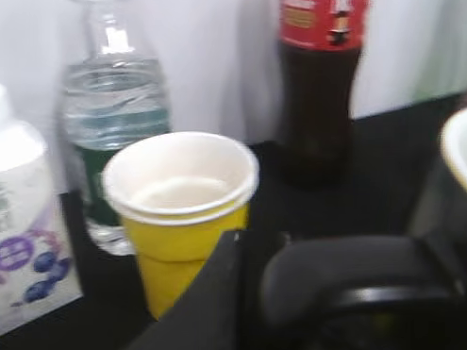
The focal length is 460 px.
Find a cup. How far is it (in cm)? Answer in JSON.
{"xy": [180, 188], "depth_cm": 25.8}
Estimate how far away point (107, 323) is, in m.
0.246
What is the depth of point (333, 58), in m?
0.305
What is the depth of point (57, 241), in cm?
24.0
